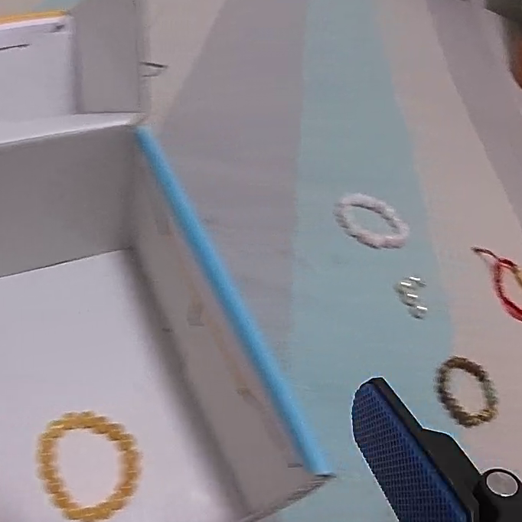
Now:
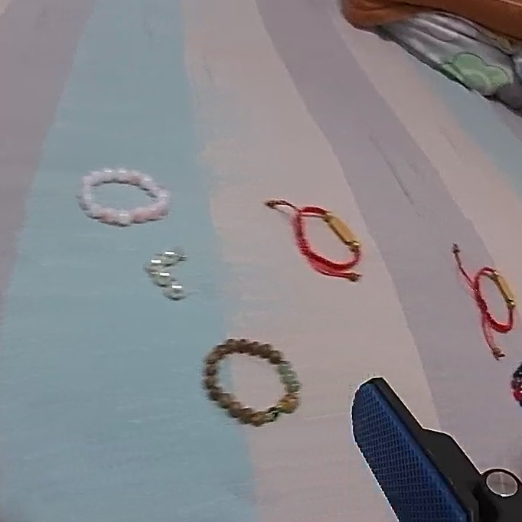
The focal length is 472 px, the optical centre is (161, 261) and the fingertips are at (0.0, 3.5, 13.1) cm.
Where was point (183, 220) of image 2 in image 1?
[416, 251]
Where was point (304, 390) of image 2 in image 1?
[499, 405]
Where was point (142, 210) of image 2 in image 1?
[390, 237]
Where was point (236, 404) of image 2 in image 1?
[458, 407]
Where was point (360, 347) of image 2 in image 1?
out of view
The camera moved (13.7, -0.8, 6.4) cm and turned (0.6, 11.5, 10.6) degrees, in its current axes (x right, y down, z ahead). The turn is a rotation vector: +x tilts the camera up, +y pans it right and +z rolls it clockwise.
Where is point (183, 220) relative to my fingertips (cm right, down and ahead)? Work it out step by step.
In image 1: (416, 251)
Lens distortion: too large to triangulate
Depth: about 37.9 cm
Right of the camera = (x - centre x) * depth / focal length = (183 - 161) * 37.9 / 472 = 1.8 cm
Down from the camera = (y - centre y) * depth / focal length = (220 - 261) * 37.9 / 472 = -3.3 cm
From the fingertips = (right, down, depth) - fingertips = (1.8, -3.3, 37.9) - (0.0, 3.5, 13.1) = (1.8, -6.8, 24.8) cm
Is that point where the fingertips would close? no
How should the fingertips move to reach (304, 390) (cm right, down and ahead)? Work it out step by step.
In image 1: (499, 405)
Lens distortion: too large to triangulate
Depth: about 29.0 cm
Right of the camera: about 9.3 cm
Down from the camera: about 8.4 cm
From the fingertips = (right, down, depth) - fingertips = (9.3, 8.4, 29.0) - (0.0, 3.5, 13.1) = (9.3, 4.9, 15.9) cm
Is that point where the fingertips would close? no
